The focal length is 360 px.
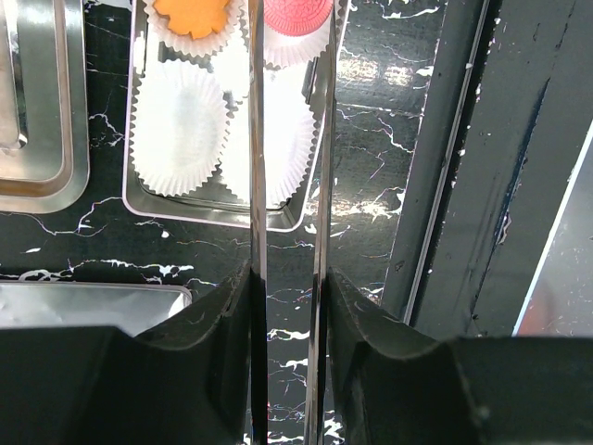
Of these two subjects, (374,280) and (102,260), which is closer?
(102,260)

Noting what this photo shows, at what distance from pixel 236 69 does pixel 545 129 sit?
0.875 ft

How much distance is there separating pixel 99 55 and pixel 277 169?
5.37 inches

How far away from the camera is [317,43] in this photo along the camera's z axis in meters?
0.228

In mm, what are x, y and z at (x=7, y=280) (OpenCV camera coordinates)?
(-219, 41, 269)

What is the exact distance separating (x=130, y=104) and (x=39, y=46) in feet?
0.254

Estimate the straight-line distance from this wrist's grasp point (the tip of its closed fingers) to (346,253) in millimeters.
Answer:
177

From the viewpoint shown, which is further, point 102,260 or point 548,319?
point 548,319

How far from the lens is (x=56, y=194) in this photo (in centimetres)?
24.6

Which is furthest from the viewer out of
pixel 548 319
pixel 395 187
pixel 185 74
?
pixel 548 319

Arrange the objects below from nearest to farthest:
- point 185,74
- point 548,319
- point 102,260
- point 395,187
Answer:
point 185,74 < point 102,260 < point 395,187 < point 548,319

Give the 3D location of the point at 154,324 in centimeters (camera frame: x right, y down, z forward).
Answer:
(-12.2, 8.3, 30.5)

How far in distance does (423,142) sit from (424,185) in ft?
0.127

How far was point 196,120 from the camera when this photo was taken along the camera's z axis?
229 millimetres

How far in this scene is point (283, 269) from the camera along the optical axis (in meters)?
0.314

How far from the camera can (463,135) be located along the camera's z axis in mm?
303

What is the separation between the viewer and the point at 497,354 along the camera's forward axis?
33 millimetres

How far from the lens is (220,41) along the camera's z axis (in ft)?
0.730

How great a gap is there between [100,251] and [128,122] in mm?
118

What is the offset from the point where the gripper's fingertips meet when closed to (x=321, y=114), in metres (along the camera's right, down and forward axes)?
(0.017, -0.093, 0.089)

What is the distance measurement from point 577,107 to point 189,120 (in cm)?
32.3

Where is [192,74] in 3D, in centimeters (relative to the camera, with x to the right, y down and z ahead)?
(-6.6, -9.4, 22.3)

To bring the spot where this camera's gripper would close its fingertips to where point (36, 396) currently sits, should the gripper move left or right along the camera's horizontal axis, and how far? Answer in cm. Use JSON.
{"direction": "left", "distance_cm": 2.0}

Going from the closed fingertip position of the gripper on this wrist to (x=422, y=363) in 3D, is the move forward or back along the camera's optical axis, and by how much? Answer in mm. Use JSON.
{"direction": "back", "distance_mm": 114}

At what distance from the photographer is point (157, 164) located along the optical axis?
22.9cm

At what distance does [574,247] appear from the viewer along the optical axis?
0.367 meters

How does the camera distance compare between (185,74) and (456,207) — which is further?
(456,207)
